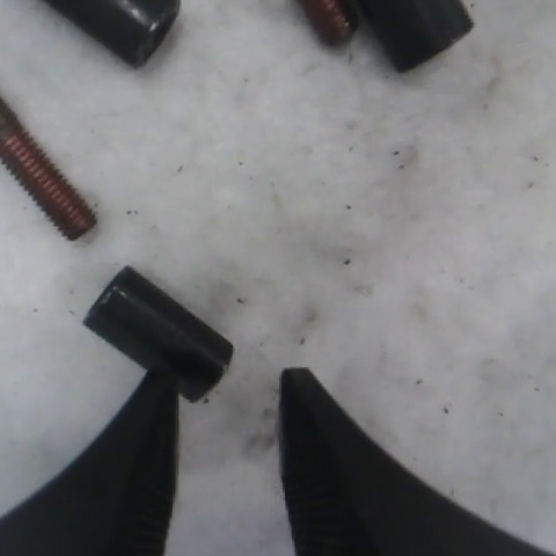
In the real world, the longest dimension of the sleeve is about 0.034 metres.
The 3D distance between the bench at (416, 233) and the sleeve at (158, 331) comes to 0.068 metres.
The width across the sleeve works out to 0.017 metres.
